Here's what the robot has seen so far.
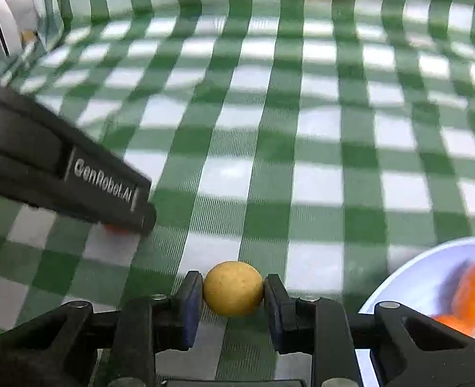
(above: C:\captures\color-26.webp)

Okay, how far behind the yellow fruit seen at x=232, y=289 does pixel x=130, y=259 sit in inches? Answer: Approx. 2.9 in.
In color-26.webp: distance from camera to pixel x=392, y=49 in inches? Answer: Approx. 13.5 in.
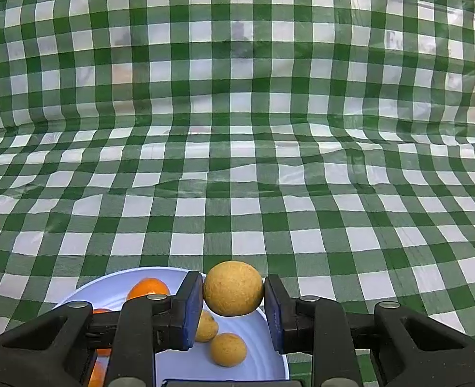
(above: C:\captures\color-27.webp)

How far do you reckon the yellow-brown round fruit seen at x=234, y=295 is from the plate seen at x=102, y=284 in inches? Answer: Approx. 8.0 in.
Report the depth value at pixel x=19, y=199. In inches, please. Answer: Approx. 16.3 in.
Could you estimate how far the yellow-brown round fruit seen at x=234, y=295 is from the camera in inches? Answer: Approx. 5.3 in.
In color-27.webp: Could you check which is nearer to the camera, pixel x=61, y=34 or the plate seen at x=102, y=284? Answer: The plate seen at x=102, y=284.
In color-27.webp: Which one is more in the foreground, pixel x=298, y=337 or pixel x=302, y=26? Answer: Pixel x=298, y=337.
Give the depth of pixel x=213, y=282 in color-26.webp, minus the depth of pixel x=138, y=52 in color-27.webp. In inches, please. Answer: -14.9 in.
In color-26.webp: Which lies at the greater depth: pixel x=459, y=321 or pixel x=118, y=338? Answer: Pixel x=459, y=321.
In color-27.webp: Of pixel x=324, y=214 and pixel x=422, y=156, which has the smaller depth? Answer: Pixel x=324, y=214.
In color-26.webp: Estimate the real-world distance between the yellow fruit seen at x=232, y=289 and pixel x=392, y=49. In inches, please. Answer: Approx. 13.0 in.
